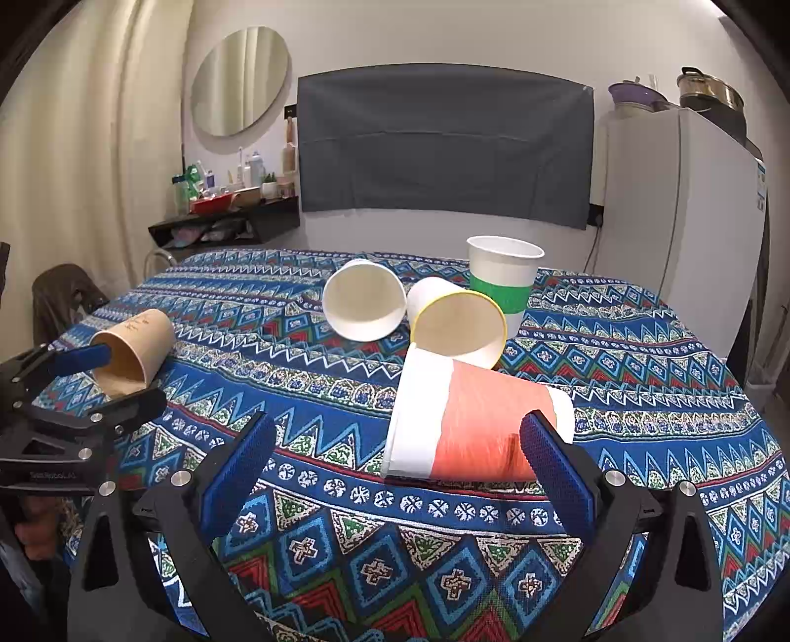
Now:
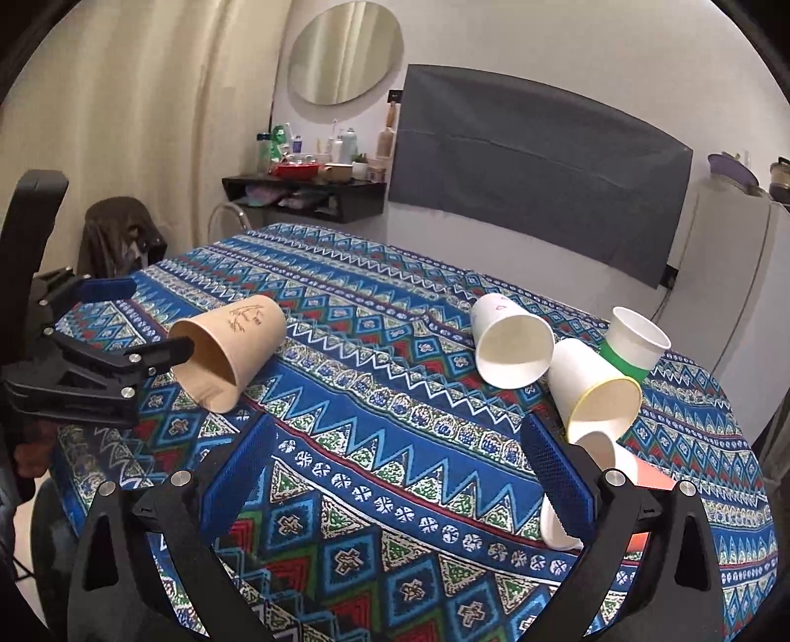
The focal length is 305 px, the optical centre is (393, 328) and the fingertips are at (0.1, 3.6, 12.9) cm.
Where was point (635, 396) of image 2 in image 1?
[494, 312]
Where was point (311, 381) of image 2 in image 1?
[194, 368]
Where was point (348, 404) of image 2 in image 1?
[218, 378]
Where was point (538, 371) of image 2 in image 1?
[396, 317]
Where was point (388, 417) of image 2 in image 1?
[248, 382]
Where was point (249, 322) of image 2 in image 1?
[139, 323]
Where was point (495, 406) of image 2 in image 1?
[353, 357]
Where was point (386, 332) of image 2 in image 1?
[263, 318]
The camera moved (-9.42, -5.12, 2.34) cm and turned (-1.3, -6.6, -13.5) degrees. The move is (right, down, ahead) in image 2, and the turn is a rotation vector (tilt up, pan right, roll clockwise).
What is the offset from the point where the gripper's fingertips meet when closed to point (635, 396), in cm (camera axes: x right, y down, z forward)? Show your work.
Same point in image 1: (494, 312)
Lens distortion: too large to triangulate
Depth by eye ≈ 17.9 cm
Right of the camera ≈ 19.1 cm
Down from the camera ≈ 5.4 cm
Offset = (right, down, depth) - fingertips = (19.1, 5.4, 17.9) - (0.1, 3.6, 12.9) = (19.0, 1.8, 5.0) cm
If I closed now, would that point be between the fingertips? no
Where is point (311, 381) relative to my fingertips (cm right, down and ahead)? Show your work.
Same point in image 1: (194, 368)
Lens distortion: too large to triangulate
Depth by eye ≈ 23.5 cm
Right of the camera ≈ -6.6 cm
Down from the camera ≈ 4.2 cm
Offset = (right, down, depth) - fingertips = (-6.6, 4.2, 23.5) - (0.1, 3.6, 12.9) = (-6.7, 0.6, 10.6) cm
If I closed now, would that point be between the fingertips? no
